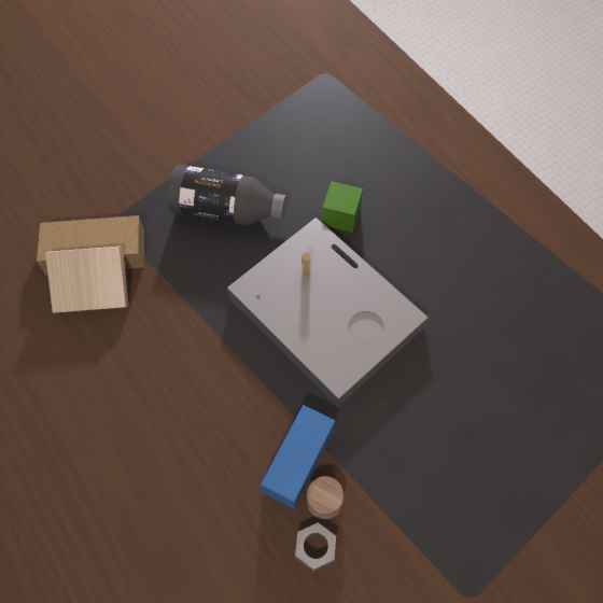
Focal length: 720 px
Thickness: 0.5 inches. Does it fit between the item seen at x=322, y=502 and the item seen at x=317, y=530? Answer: no
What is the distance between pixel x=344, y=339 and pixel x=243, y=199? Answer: 8.2 inches
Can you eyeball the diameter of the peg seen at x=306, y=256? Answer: 0.4 inches
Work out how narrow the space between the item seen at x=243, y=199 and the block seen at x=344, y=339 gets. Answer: 1.1 inches
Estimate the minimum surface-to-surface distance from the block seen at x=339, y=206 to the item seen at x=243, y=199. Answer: 1.8 inches
